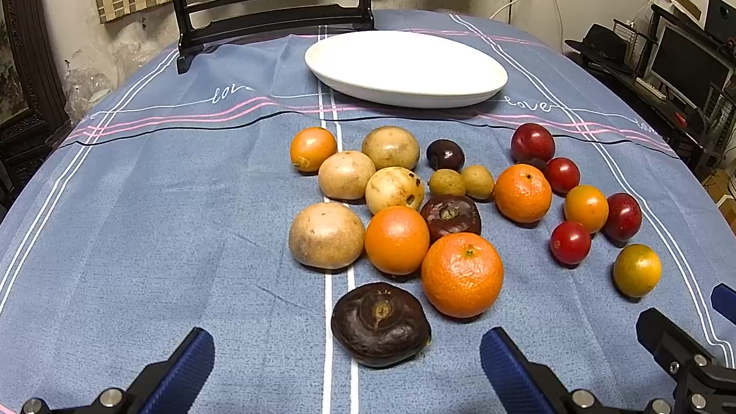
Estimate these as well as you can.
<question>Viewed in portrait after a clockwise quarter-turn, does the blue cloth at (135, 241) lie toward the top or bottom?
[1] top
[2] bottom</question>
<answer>[1] top</answer>
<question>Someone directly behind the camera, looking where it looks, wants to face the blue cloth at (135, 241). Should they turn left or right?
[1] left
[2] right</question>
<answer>[1] left</answer>
